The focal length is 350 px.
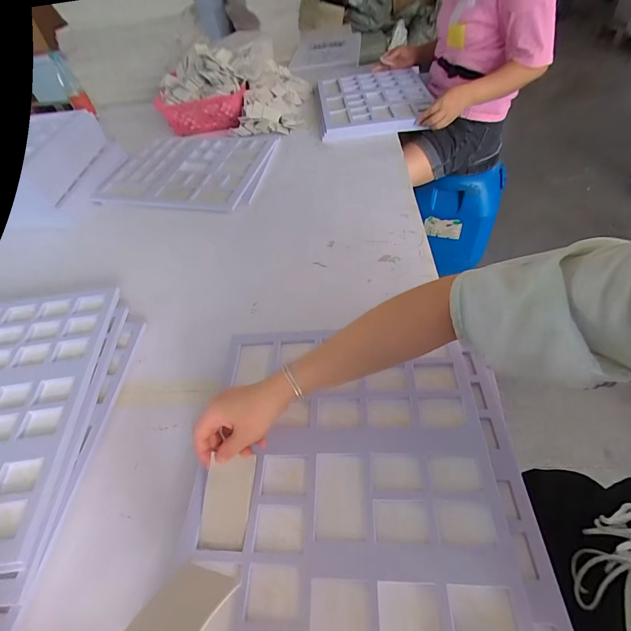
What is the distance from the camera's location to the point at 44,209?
0.821 meters

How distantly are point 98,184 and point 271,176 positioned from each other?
48.0 centimetres

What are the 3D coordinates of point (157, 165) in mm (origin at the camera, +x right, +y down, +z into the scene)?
(-462, -439, 1023)

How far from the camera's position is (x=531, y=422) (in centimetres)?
117.2

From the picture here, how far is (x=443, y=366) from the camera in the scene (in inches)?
19.16

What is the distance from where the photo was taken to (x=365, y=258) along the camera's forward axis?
707 mm

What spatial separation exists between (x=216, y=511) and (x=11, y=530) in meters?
0.244

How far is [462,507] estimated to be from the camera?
37.6 centimetres

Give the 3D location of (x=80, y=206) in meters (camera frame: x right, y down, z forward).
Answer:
(-0.603, -0.280, 0.900)

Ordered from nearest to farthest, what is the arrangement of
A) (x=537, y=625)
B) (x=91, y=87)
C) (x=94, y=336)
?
(x=537, y=625), (x=94, y=336), (x=91, y=87)

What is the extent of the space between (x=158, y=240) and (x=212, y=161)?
1.039 feet

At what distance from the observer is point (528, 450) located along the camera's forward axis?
1.148 m

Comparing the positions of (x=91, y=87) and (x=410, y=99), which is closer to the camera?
(x=410, y=99)

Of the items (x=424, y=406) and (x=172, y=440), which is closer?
(x=424, y=406)

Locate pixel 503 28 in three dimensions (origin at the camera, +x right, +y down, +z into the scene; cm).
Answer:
(46.3, -70.7, 86.3)

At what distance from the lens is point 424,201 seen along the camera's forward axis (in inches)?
51.63

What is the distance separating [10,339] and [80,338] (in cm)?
12.9

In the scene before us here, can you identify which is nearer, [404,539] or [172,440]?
[404,539]

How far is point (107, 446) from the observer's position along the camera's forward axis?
1.594 ft

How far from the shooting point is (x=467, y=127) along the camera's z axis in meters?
1.107

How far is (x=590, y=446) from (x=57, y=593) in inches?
53.38

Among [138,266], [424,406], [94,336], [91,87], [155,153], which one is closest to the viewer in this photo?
[424,406]

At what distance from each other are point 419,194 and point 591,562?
116.0 cm
